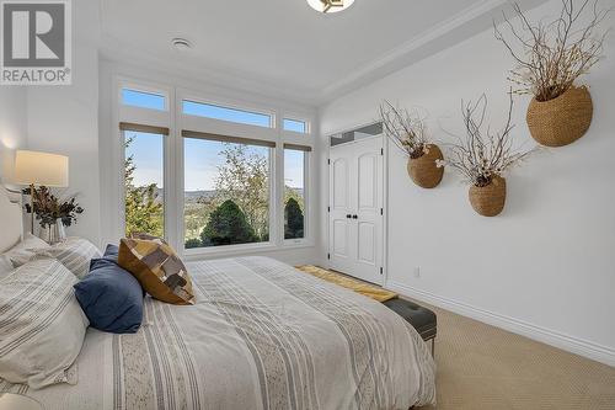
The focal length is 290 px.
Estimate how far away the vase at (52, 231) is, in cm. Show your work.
Edge pixels: (38, 232), (66, 232)
Actual span ≈ 24.7 cm
Span in the image = 66 − 38 = 28 px
Depth = focal length × actual span ÷ span in the image = 290 × 24.7 ÷ 28 = 255.8 cm
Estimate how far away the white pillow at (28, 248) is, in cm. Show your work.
Edge pixels: (11, 264), (43, 240)
Actual span ≈ 22.9 cm
Span in the image = √((43 − 11)² + (264 − 240)²) = 40 px
Depth = focal length × actual span ÷ span in the image = 290 × 22.9 ÷ 40 = 166.0 cm
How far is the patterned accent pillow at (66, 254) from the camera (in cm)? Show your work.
Edge pixels: (38, 250), (86, 274)
Actual span ≈ 30.6 cm
Span in the image = √((86 − 38)² + (274 − 250)²) = 54 px
Depth = focal length × actual span ÷ span in the image = 290 × 30.6 ÷ 54 = 164.3 cm
